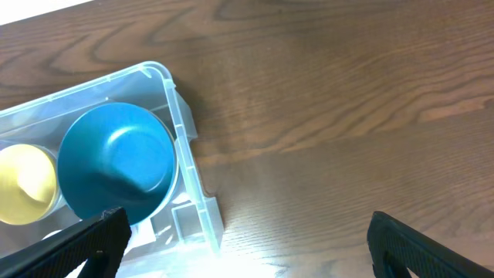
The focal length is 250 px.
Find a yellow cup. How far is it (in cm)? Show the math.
Location: (29, 191)
Opposite edges: (30, 145), (30, 222)
Apparent size = 222 − 145 = 77 px
True size ≈ 11.4 cm
Distance = focal length × true size / apparent size = 250 × 11.4 / 77 = 37.0 cm
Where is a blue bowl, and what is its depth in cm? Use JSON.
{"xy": [117, 165], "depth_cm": 39.6}
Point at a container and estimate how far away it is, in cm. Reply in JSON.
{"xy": [184, 231], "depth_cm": 41.2}
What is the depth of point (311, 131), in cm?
40.8
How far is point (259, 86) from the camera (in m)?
0.422
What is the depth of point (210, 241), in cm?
28.4
